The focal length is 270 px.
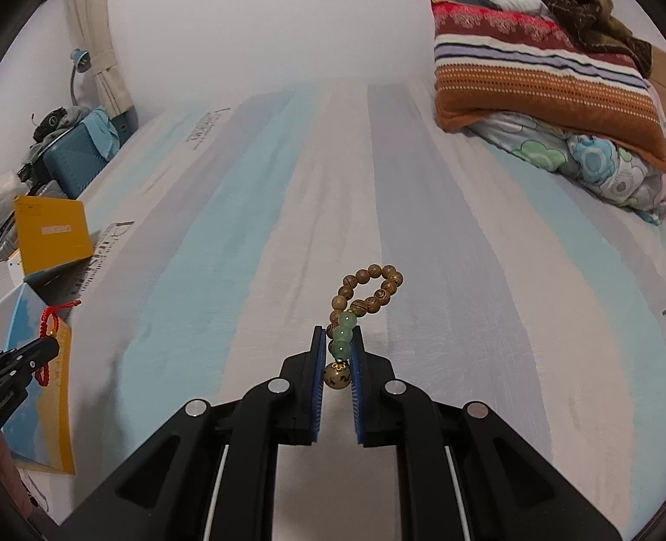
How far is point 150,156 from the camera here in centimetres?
65.2

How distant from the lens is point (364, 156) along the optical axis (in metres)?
0.490

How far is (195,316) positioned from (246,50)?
99.7 cm

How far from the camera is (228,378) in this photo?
220mm

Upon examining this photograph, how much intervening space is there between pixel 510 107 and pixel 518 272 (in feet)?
1.469

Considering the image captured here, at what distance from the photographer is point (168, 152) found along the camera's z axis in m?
0.646

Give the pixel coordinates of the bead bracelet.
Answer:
(367, 290)

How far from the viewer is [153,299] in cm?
29.0

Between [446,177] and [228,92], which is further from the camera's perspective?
[228,92]

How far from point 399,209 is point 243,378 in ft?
0.979

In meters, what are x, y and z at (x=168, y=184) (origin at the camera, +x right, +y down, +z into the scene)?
(-0.385, -0.198, 0.513)

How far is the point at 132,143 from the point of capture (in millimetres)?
741

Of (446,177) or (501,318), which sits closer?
(501,318)

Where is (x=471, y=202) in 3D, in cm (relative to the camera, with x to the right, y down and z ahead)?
(22.0, -10.9, 37.5)

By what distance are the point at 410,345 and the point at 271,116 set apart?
2.425 ft

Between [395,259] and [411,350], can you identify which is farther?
[395,259]

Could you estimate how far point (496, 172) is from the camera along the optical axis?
17.50 inches

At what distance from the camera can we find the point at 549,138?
1.368ft
